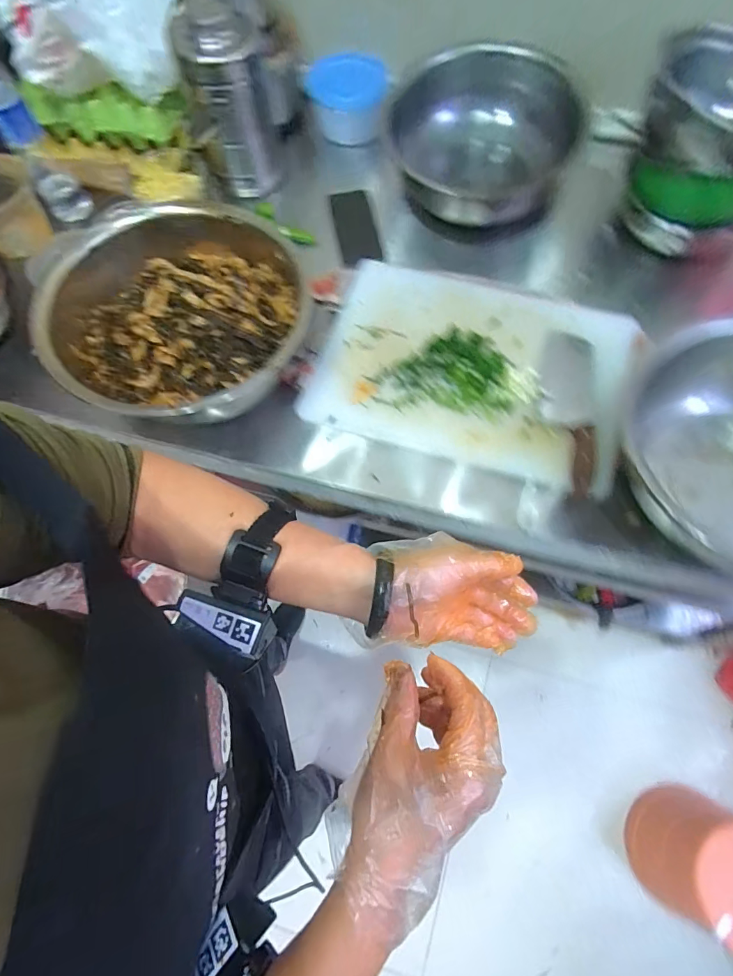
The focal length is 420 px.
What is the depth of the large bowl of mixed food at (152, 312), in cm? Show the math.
Endpoints: (28, 312), (311, 312)
True span ≈ 41.1 cm
Span in the image = 311 − 28 = 283 px
Depth = focal length × true span / span in the image = 420 × 41.1 / 283 = 61.0 cm
